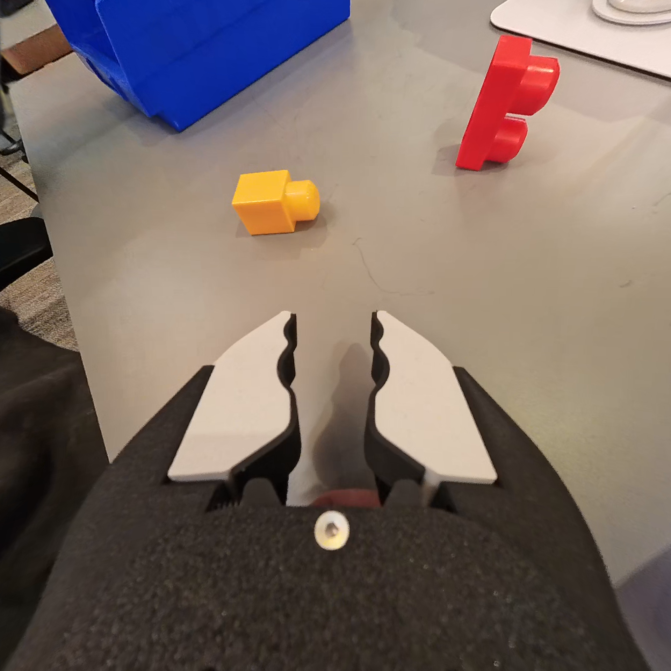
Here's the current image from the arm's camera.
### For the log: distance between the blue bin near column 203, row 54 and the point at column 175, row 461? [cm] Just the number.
38.6

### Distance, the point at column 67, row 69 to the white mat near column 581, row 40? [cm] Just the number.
69.1

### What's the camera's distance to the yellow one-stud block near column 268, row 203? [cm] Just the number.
19.7

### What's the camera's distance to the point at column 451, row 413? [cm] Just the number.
7.6

